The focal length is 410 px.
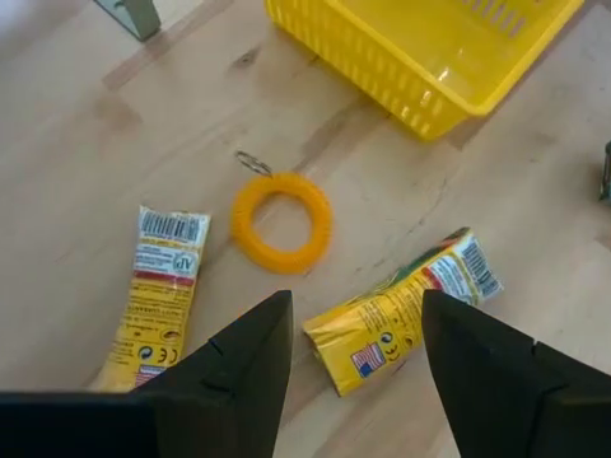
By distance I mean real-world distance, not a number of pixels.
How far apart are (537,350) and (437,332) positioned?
0.026 meters

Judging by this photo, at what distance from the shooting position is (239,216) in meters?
0.206

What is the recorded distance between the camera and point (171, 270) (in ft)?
0.598

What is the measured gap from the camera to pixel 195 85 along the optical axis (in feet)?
0.764

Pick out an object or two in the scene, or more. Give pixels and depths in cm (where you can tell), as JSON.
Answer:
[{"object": "yellow packet", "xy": [402, 312], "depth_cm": 18.1}, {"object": "orange coil ring", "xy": [281, 223]}]

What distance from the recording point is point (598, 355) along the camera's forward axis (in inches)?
7.92

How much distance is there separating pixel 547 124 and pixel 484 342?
0.706ft

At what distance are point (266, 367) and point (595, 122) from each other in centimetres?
26.2

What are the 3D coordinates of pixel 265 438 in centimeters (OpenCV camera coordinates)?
(-0.7, 3.8, 7.5)

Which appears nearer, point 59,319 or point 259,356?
point 259,356

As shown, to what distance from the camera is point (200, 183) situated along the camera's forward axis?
0.217 meters

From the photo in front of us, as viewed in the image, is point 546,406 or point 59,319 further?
point 59,319

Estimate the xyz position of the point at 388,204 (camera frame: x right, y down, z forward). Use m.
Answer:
(0.045, -0.013, 0.219)

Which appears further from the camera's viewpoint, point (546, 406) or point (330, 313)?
point (330, 313)

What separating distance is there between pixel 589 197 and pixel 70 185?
0.281 metres

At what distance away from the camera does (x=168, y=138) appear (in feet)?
0.732

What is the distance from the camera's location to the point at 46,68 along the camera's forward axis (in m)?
0.231

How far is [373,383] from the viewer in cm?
19.3
